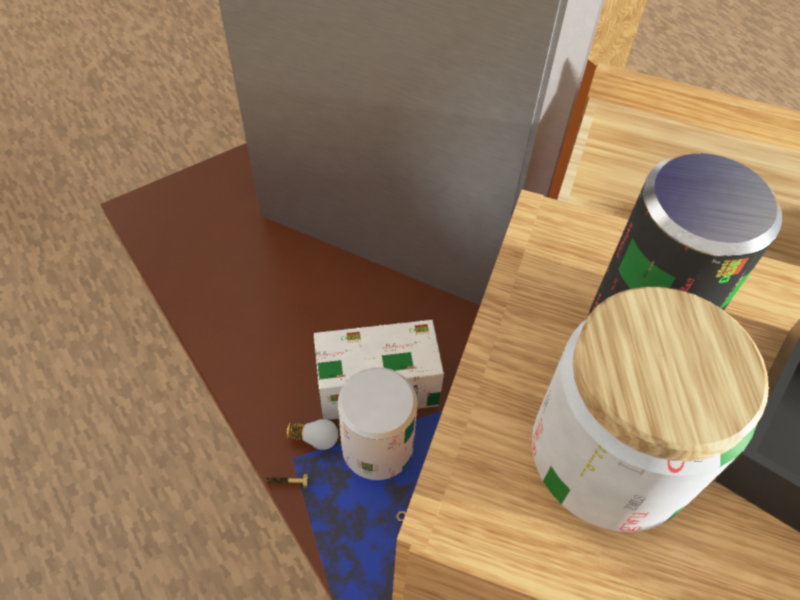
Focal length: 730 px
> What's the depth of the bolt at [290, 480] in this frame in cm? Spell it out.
Seventy-four centimetres
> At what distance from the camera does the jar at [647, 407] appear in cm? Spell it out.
Thirty-one centimetres
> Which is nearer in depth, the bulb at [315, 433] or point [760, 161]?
Point [760, 161]
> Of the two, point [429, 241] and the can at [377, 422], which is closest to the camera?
The can at [377, 422]
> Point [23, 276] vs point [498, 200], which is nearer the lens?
Point [498, 200]
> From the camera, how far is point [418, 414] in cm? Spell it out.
Seventy-nine centimetres
